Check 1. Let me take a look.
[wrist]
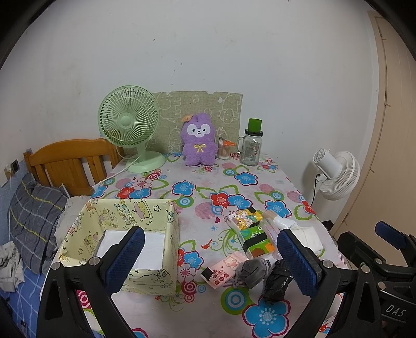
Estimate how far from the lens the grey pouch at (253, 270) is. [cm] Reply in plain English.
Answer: Somewhere near 22.6 centimeters.
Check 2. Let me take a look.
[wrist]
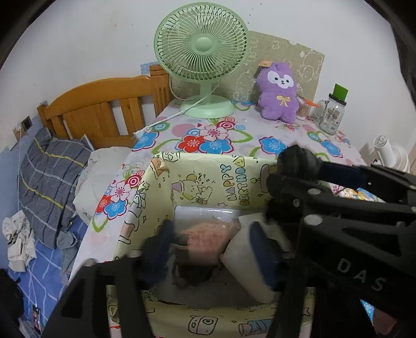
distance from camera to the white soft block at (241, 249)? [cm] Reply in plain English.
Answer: I'd say 12.3 centimeters.
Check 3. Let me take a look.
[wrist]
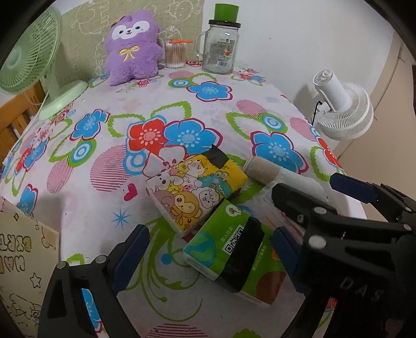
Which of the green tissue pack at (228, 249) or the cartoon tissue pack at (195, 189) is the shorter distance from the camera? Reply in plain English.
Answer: The green tissue pack is nearer the lens.
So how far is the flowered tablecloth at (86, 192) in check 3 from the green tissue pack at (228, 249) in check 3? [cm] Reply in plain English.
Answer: Close to 15.1 centimeters.
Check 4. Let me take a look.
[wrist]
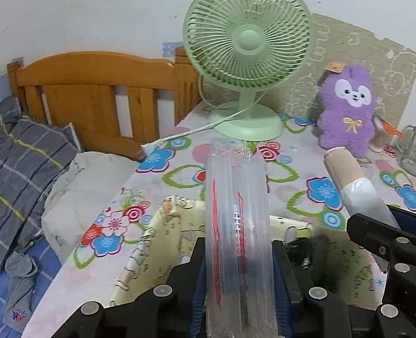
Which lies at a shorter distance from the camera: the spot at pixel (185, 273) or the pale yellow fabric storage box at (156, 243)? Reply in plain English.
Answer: The spot at pixel (185, 273), by the look of it.
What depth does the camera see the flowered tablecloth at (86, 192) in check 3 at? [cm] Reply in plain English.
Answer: I'd say 13.2 centimeters.
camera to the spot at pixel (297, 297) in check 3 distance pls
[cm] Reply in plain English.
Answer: About 9.8 centimeters.
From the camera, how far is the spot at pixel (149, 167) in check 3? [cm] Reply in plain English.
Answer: Around 15.6 centimeters.
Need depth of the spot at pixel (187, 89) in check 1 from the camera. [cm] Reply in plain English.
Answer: Its depth is about 58.3 centimeters.
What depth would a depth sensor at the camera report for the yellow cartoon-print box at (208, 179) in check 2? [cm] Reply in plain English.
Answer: 17.5 centimeters, roughly.
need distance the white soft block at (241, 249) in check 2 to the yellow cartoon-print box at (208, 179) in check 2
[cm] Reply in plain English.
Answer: Roughly 8.4 centimeters in a straight line.
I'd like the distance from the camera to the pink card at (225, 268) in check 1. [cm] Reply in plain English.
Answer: It's roughly 26.1 centimeters from the lens.
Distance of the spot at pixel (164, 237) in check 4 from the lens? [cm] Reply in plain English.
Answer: I'd say 21.1 centimeters.
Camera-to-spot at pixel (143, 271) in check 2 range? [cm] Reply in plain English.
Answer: The depth is 6.5 centimeters.
